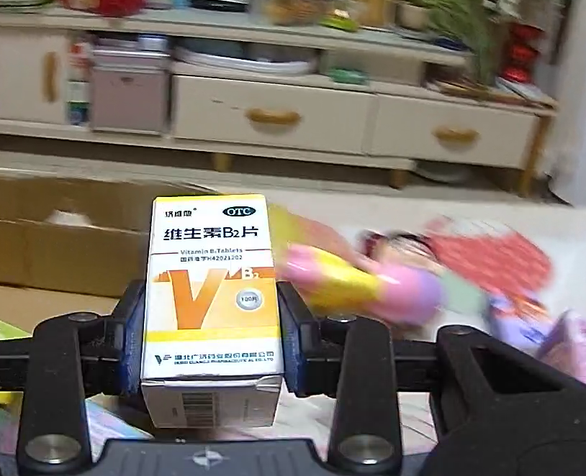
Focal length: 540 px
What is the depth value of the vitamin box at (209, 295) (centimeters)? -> Roughly 13.2 cm from the viewpoint.
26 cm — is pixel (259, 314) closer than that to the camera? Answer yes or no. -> Yes
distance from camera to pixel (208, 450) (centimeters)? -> I'd say 6.5 cm.
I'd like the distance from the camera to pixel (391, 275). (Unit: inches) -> Looks like 13.4 in.
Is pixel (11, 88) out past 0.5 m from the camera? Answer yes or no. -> Yes
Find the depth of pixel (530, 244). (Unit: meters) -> About 0.551 m from the camera.
